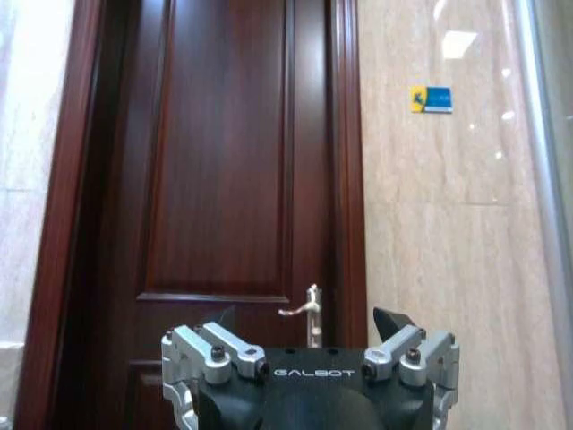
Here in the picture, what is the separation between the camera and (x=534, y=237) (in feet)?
2.542

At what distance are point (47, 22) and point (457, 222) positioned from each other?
1228 millimetres

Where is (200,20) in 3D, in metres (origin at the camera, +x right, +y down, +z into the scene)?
(-0.301, -0.493, 0.957)

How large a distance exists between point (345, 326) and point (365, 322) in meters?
0.050

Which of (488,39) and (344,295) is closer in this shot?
(344,295)

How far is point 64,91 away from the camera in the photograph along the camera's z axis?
2.502 ft

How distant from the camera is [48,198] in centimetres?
72.0

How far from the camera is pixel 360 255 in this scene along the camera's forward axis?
73.2 cm

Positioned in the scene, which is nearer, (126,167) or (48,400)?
(48,400)

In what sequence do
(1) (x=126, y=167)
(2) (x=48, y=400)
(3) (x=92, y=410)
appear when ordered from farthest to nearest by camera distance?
(1) (x=126, y=167), (3) (x=92, y=410), (2) (x=48, y=400)

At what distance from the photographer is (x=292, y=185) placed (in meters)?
0.873

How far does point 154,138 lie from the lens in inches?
34.62

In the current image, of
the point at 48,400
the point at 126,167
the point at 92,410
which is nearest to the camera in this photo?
the point at 48,400

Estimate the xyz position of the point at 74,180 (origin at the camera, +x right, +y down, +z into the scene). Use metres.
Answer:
(-0.551, -0.073, 0.730)

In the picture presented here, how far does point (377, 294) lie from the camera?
73.6 cm

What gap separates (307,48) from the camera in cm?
94.7

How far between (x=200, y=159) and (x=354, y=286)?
0.529 m

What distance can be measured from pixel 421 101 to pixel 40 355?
3.546 ft

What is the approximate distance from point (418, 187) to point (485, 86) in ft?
1.080

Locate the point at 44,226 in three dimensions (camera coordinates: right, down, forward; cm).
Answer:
(-61.2, 1.4, 71.1)

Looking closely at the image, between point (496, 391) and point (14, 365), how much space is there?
113.8cm

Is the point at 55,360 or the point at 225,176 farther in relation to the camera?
the point at 225,176

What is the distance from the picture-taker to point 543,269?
75.9 cm
